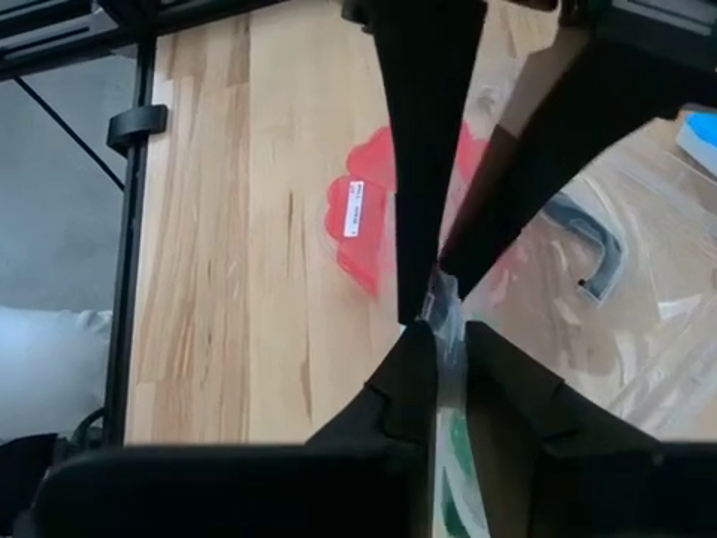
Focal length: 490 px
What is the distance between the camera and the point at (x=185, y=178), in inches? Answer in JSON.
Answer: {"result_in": 16}
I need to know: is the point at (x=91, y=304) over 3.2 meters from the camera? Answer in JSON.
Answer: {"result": false}
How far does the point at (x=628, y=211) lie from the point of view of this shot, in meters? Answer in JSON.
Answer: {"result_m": 0.30}
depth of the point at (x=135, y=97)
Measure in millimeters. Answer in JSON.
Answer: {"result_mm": 459}
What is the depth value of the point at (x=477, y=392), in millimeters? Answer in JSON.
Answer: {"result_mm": 86}
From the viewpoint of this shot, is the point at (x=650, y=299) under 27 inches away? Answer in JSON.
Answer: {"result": true}
